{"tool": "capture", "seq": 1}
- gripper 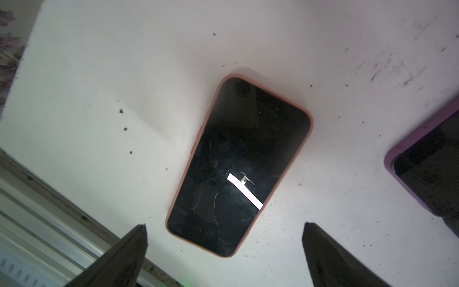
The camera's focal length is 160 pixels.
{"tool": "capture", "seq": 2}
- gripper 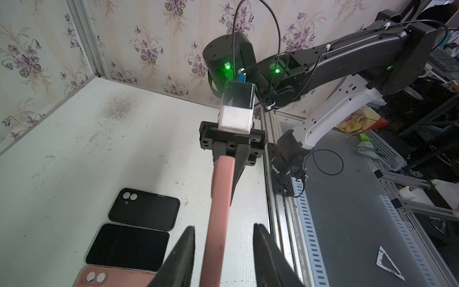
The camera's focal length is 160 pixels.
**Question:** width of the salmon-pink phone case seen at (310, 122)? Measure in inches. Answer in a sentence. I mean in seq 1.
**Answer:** Side to side, the width of the salmon-pink phone case seen at (310, 122) is about 2.9 inches.

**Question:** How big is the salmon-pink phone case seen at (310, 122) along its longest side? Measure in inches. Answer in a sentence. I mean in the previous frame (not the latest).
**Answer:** At full length, the salmon-pink phone case seen at (310, 122) measures close to 5.7 inches.

